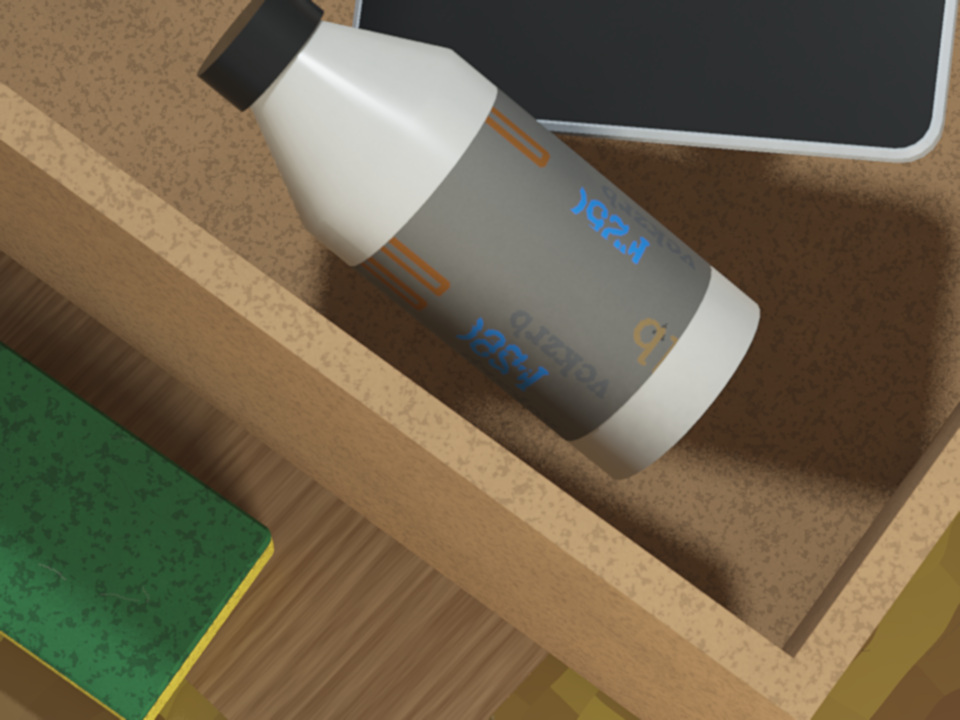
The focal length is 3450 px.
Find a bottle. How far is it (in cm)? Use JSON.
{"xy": [488, 230], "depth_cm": 77.3}
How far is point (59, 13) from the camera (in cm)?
95.1
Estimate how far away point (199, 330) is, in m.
0.828
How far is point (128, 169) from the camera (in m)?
0.943
